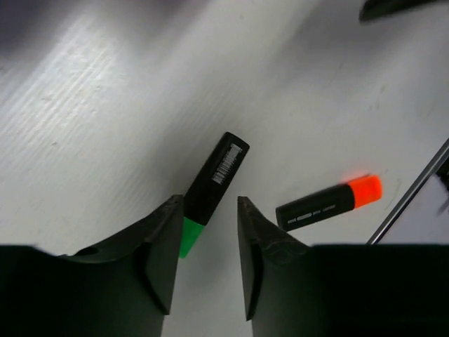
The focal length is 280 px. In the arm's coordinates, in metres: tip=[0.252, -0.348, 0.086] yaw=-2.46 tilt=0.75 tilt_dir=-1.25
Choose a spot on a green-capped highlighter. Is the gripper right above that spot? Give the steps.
Green-capped highlighter: at (209, 186)
Going straight down, the gripper lands at: (184, 174)
Offset right in the picture ≈ 0.016 m
Offset up in the picture ≈ -0.007 m
Picture right, in the arm's axes = (cos(yaw), sin(yaw)) = (cos(-2.46), sin(-2.46)) = (-0.777, -0.630)
Picture up, in the arm's axes = (-sin(yaw), cos(yaw)) = (0.630, -0.777)
Move = offset right × picture right + offset up × picture up = 0.016 × (-0.777, -0.630) + (-0.007) × (0.630, -0.777) = (-0.017, -0.005) m
New position = tip + move = (0.252, -0.348) + (-0.017, -0.005) = (0.235, -0.353) m
Distance to move = √((-0.017)² + (-0.005)²) = 0.018 m
Lined up (within 0.02 m)? 0.018 < 0.02, so yes
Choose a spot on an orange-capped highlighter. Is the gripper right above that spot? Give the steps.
Orange-capped highlighter: at (339, 199)
Going straight down, the gripper lands at: (184, 174)
Offset right in the picture ≈ 0.139 m
Offset up in the picture ≈ -0.029 m
Picture right, in the arm's axes = (cos(yaw), sin(yaw)) = (cos(-2.46), sin(-2.46)) = (-0.777, -0.630)
Picture up, in the arm's axes = (-sin(yaw), cos(yaw)) = (0.630, -0.777)
Move = offset right × picture right + offset up × picture up = 0.139 × (-0.777, -0.630) + (-0.029) × (0.630, -0.777) = (-0.126, -0.065) m
New position = tip + move = (0.252, -0.348) + (-0.126, -0.065) = (0.126, -0.413) m
Distance to move = √((-0.126)² + (-0.065)²) = 0.142 m
Lined up (within 0.02 m)? 0.142 ≥ 0.02, so no
